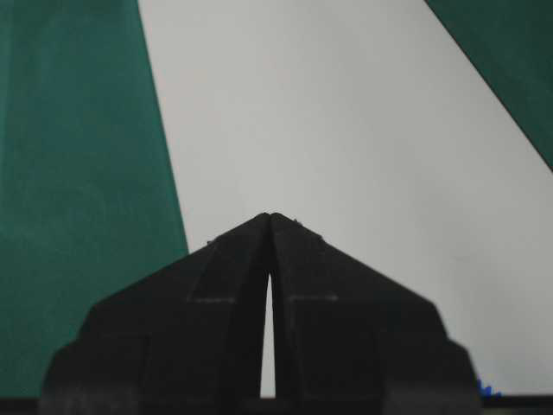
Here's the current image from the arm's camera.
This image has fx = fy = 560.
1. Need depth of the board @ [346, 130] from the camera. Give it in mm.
367 millimeters
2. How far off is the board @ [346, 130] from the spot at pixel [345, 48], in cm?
8.0 centimeters
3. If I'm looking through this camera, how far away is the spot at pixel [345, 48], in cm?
41.1 centimeters
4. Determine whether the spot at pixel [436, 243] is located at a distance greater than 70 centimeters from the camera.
No
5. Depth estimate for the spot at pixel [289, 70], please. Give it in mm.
410 millimeters
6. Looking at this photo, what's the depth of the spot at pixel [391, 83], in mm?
384 millimeters
